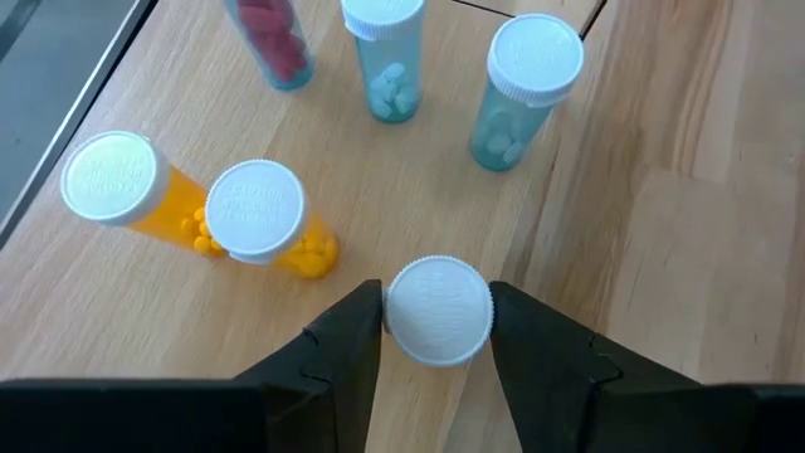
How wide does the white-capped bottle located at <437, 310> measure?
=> About 1.0 inches
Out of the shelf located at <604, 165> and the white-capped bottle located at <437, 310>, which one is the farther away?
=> The shelf
